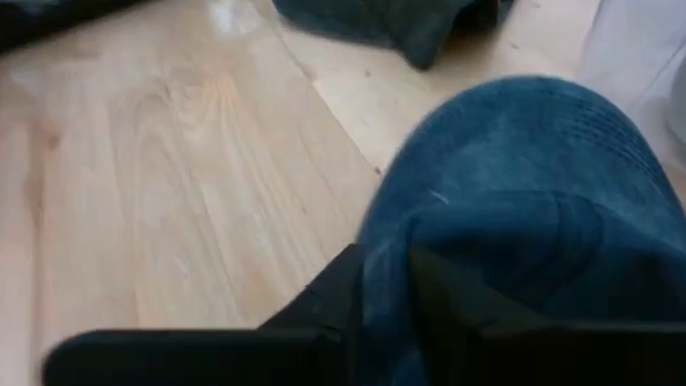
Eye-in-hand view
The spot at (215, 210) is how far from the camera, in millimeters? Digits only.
203
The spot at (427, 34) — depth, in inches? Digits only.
8.9
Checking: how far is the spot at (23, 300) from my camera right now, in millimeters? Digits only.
187
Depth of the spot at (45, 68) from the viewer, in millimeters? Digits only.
314
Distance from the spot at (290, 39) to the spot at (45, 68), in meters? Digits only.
0.221
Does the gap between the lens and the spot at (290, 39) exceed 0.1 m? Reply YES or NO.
YES
